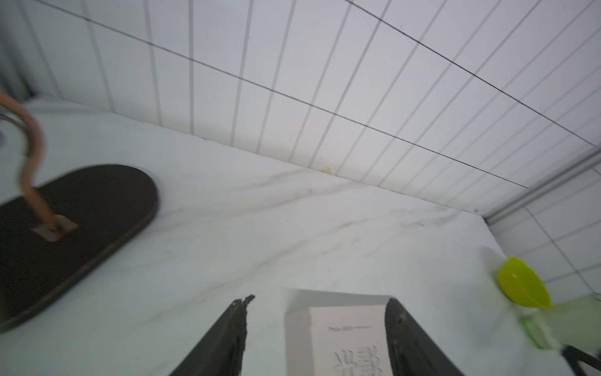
> Which one is more distant from the lens: the spot at column 157, row 54 or the spot at column 87, row 256? Answer in a sentence.
When the spot at column 157, row 54 and the spot at column 87, row 256 are compared by camera distance, the farther is the spot at column 157, row 54.
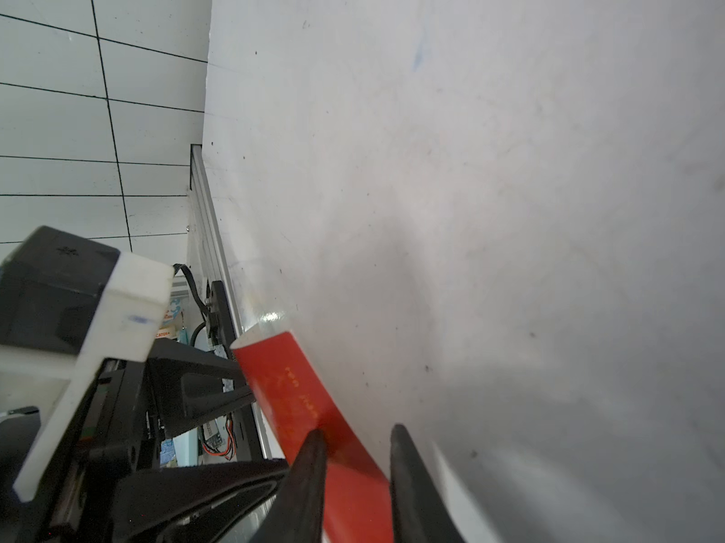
> Which one is more distant from the lens: the spot at column 51, row 173 or the spot at column 373, row 88? Answer in a sentence.
When the spot at column 51, row 173 and the spot at column 373, row 88 are compared by camera distance, the farther is the spot at column 51, row 173.
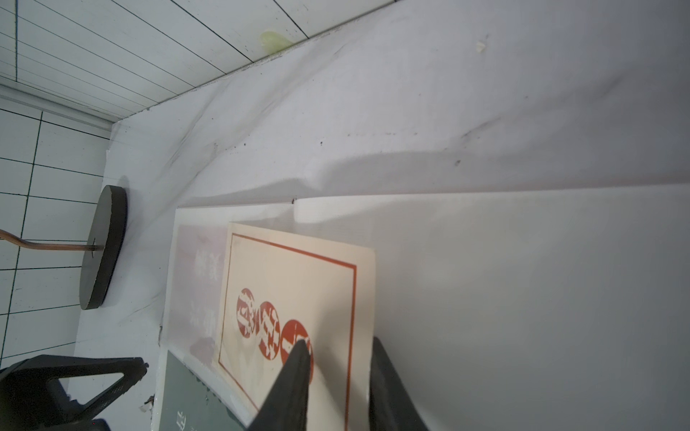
> Which one is more distant from the lens: the spot at column 608, row 79 or the spot at column 327, row 140? Answer in a sentence.
When the spot at column 608, row 79 and the spot at column 327, row 140 are compared by camera distance, the farther is the spot at column 327, row 140.
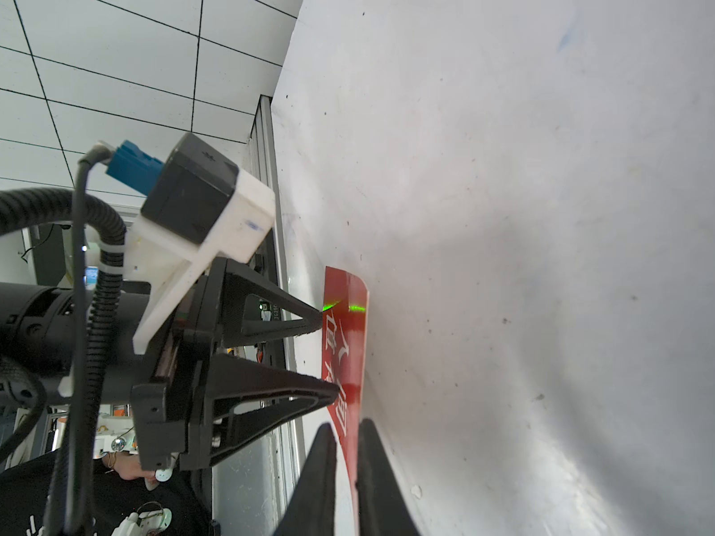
> Which one is more distant from the lens: the spot at column 147, row 133 or the spot at column 519, row 166? Answer in a sentence.
When the spot at column 147, row 133 and the spot at column 519, row 166 are compared by camera distance, the farther is the spot at column 147, row 133.
